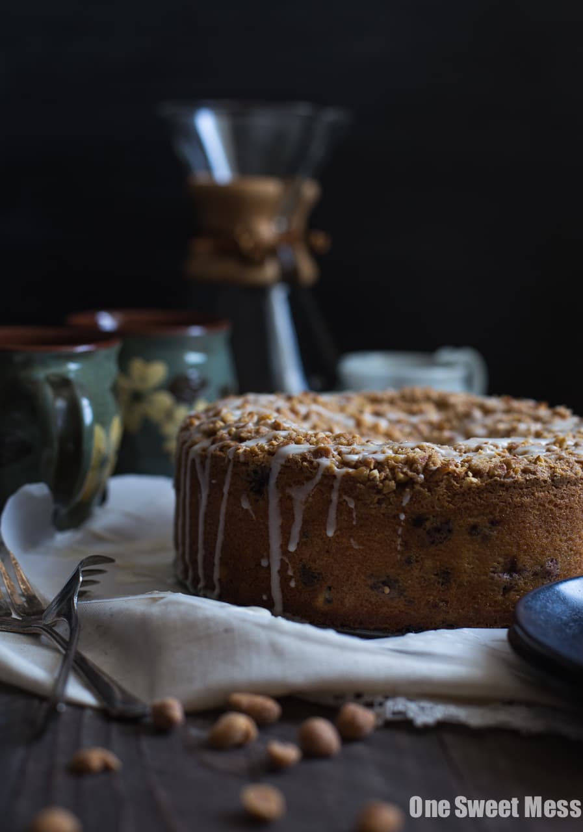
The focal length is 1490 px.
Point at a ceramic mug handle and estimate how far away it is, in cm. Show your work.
Location: (63, 442)
Endpoints: (56, 373), (71, 524)
Apparent size = √((71 - 56)² + (524 - 373)²) = 152 px
True size ≈ 7.7 cm
Depth = focal length · true size / apparent size = 1490 · 7.7 / 152 = 75.5 cm
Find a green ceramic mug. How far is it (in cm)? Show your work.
Location: (163, 376)
Endpoints: (151, 472), (171, 309)
Apparent size = √((171 - 151)² + (472 - 309)²) = 164 px
True size ≈ 9.6 cm
Depth = focal length · true size / apparent size = 1490 · 9.6 / 164 = 87.2 cm
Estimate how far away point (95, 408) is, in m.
0.77
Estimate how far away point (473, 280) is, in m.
1.18
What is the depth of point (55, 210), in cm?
115.3
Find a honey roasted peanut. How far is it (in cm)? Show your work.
Location: (256, 706)
Endpoints: (229, 697), (280, 715)
Apparent size = √((280 - 229)² + (715 - 697)²) = 54 px
True size ≈ 2.2 cm
Depth = focal length · true size / apparent size = 1490 · 2.2 / 54 = 60.7 cm
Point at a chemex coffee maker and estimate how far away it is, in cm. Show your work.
Location: (258, 233)
Endpoints: (240, 103), (280, 390)
Apparent size = √((280 - 240)² + (390 - 103)²) = 290 px
True size ≈ 19.4 cm
Depth = focal length · true size / apparent size = 1490 · 19.4 / 290 = 99.7 cm
